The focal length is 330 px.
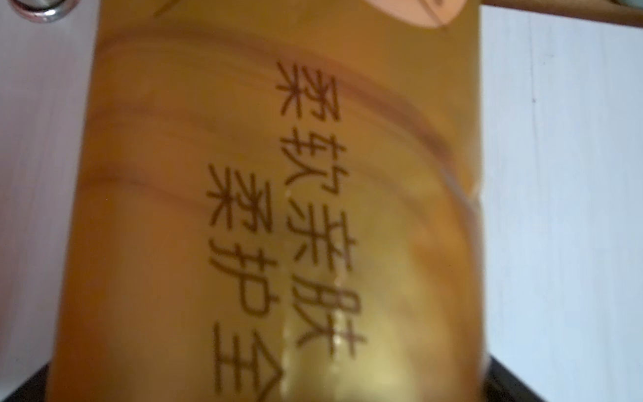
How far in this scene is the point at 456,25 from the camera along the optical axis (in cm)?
6.5

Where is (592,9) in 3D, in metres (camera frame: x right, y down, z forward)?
(0.185, -0.126, 0.249)

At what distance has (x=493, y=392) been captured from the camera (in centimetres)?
8.2

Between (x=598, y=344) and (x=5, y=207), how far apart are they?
0.226 m

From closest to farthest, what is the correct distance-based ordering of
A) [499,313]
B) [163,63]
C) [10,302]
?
1. [163,63]
2. [10,302]
3. [499,313]

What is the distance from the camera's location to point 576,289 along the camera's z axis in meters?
0.152

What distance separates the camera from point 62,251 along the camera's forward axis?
109 mm

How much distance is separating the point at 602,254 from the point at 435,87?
0.442ft

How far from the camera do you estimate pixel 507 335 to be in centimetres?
14.3

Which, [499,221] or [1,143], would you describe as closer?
[1,143]

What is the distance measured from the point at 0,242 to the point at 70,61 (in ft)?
0.224

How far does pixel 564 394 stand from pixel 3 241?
21.0 cm

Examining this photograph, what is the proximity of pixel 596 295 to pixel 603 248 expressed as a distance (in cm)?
1.8

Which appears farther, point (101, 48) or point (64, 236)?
point (64, 236)

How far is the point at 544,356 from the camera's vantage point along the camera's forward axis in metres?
0.146

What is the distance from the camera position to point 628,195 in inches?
6.34

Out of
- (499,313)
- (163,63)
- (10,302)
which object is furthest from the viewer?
(499,313)

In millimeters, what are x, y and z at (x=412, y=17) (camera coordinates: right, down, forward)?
(16, -32, 61)

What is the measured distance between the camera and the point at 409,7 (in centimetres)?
6.1

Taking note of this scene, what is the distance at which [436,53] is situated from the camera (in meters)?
0.063

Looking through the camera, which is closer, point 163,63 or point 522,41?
point 163,63

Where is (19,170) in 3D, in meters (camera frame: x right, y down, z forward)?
(-0.112, -0.010, 0.107)

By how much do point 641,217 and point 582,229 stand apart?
0.028 m
